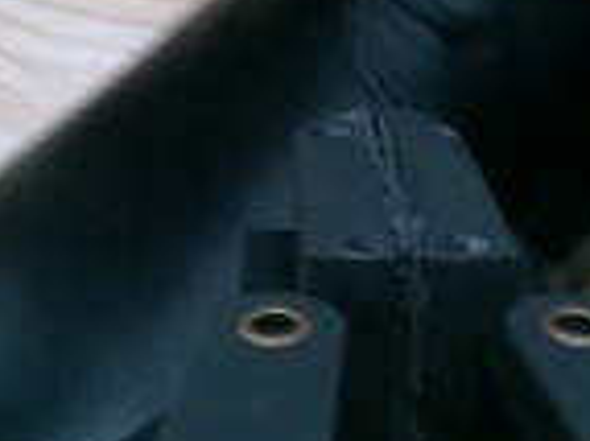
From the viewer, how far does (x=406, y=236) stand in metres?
0.082

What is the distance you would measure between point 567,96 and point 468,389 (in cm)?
5.7

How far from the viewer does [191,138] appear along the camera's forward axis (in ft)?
0.409

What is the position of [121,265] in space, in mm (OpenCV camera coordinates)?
(-22, 6, 115)

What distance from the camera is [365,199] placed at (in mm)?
88

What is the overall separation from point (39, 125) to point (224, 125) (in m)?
0.113

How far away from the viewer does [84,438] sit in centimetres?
10.0

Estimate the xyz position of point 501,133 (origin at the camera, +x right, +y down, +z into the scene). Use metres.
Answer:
(0.028, -0.012, 0.122)

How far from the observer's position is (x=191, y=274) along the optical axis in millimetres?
112

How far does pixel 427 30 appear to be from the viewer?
122mm

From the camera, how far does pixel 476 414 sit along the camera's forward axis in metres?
0.082

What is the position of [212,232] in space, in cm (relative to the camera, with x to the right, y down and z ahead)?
(-1.0, 0.1, 11.4)

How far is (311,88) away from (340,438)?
0.068 m

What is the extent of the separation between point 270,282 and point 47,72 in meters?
0.159

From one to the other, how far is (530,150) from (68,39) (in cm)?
14.9

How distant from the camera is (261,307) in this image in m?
0.076

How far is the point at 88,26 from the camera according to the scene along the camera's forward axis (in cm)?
23.4
